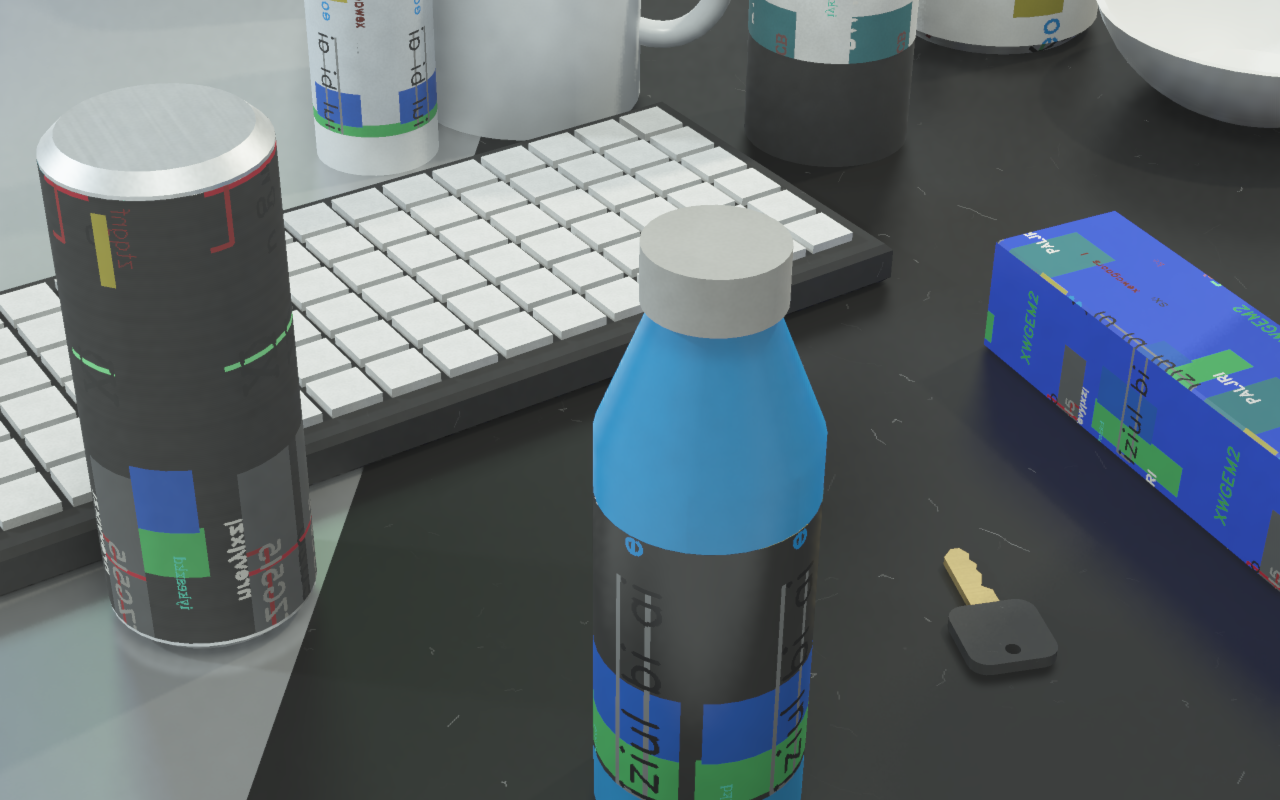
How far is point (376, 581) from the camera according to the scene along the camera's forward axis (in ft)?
1.804

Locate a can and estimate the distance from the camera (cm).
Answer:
(183,358), 47.5 cm

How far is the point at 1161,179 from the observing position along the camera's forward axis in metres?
0.745

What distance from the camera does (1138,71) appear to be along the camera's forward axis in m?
0.780

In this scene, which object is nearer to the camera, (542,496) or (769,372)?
(769,372)

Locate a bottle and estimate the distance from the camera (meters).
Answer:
(706, 523), 0.416 meters

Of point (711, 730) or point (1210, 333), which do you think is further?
point (1210, 333)

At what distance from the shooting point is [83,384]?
0.489 m

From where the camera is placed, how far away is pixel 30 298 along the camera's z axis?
63.5 centimetres

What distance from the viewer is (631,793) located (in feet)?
1.522

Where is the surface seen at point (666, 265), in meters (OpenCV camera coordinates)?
(0.005, -0.026, 0.400)

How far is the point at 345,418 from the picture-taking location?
1.930ft

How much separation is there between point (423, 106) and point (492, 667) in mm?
277

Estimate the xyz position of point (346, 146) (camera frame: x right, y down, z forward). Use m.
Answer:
(-0.103, -0.089, 0.737)

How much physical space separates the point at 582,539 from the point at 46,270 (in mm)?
228

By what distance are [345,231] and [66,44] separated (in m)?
0.226

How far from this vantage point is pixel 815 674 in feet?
1.709

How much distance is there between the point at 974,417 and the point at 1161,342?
6.2cm

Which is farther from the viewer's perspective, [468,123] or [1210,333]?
[468,123]
